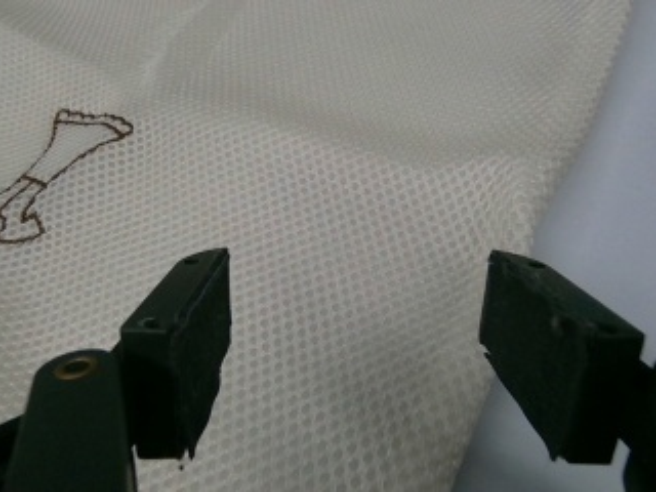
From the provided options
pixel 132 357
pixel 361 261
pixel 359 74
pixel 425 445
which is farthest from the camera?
pixel 359 74

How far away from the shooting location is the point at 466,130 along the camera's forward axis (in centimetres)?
18.2

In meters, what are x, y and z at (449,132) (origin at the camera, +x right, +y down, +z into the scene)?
(0.049, -0.046, 0.183)

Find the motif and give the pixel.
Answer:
(42, 175)

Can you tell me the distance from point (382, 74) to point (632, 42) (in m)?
0.113

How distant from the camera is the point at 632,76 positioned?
19.3cm

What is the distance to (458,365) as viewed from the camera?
12.7 cm

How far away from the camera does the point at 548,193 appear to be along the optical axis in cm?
16.4

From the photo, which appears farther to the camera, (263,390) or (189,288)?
(263,390)

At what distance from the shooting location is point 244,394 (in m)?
0.133

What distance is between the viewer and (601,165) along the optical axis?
0.172 metres

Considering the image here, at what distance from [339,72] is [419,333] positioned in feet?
0.417

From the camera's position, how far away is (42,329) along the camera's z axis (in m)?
0.151

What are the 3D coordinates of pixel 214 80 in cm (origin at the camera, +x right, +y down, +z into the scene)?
(-5.4, -7.8, 20.8)

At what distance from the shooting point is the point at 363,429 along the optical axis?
13.2 cm

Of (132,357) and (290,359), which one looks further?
(290,359)

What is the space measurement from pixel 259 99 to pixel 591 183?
14.0 cm
